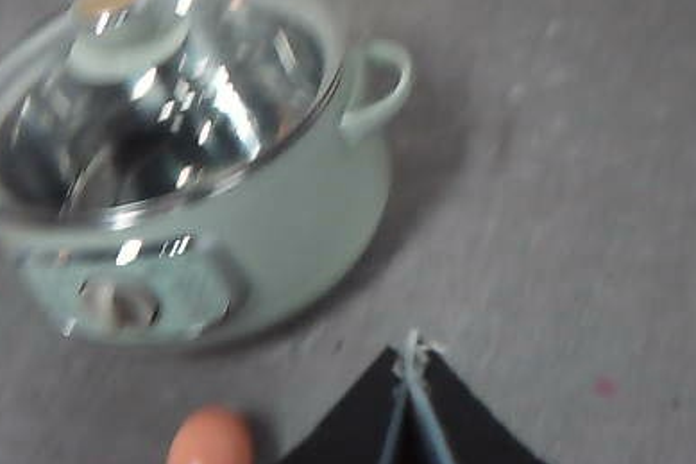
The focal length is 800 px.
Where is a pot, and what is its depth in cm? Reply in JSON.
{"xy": [188, 203], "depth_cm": 40.4}
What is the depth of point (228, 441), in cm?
42.3
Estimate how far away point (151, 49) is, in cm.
45.3
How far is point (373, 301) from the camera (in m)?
0.51
